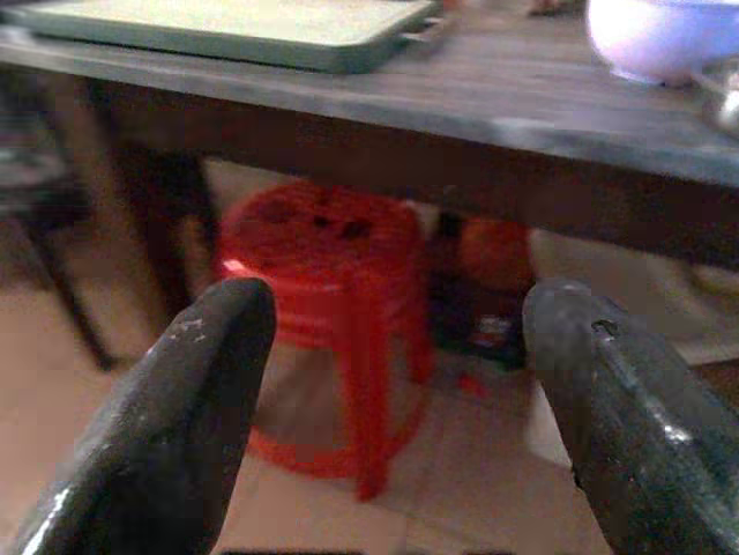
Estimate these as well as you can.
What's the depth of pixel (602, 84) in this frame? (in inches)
Approximately 15.1 in.
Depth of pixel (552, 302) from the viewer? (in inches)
Approximately 3.7 in.
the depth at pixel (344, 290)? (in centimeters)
Approximately 55.6 cm.
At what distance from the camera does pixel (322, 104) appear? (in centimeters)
Approximately 35.4 cm.
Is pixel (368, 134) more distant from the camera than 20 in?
Nope.
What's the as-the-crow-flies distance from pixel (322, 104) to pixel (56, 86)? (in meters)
Approximately 0.288 m.
